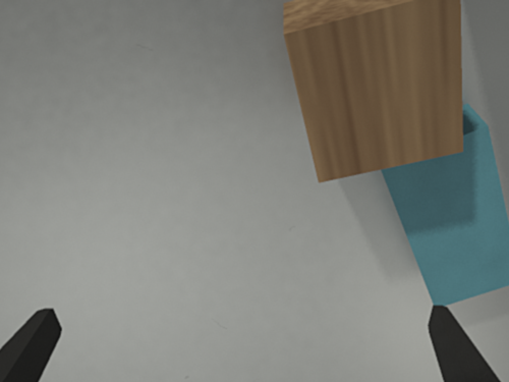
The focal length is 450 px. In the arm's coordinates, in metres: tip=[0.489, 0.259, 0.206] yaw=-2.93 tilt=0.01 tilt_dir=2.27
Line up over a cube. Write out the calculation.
Cube: at (377, 80)
Spot straight below the gripper: (264, 109)
Error right in the picture ≈ 0.039 m
Error up in the picture ≈ 0.028 m
Picture right, in the arm's axes = (cos(yaw), sin(yaw)) = (cos(-2.93), sin(-2.93)) = (-0.978, -0.210)
Picture up, in the arm's axes = (-sin(yaw), cos(yaw)) = (0.210, -0.978)
Move = error right × picture right + error up × picture up = 0.039 × (-0.978, -0.210) + 0.028 × (0.210, -0.978) = (-0.032, -0.036) m
New position = tip + move = (0.489, 0.259) + (-0.032, -0.036) = (0.457, 0.223) m
Length of the move = √((-0.032)² + (-0.036)²) = 0.048 m
Lined up to begin with (within 0.02 m)? 0.048 ≥ 0.02, so no
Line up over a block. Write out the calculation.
Block: at (457, 218)
Spot straight below the gripper: (264, 109)
Error right in the picture ≈ 0.088 m
Error up in the picture ≈ -0.042 m
Picture right, in the arm's axes = (cos(yaw), sin(yaw)) = (cos(-2.93), sin(-2.93)) = (-0.978, -0.210)
Picture up, in the arm's axes = (-sin(yaw), cos(yaw)) = (0.210, -0.978)
Move = error right × picture right + error up × picture up = 0.088 × (-0.978, -0.210) + (-0.042) × (0.210, -0.978) = (-0.095, 0.023) m
New position = tip + move = (0.489, 0.259) + (-0.095, 0.023) = (0.394, 0.282) m
Length of the move = √((-0.095)² + 0.023²) = 0.098 m
Lined up to begin with (within 0.02 m)? 0.098 ≥ 0.02, so no
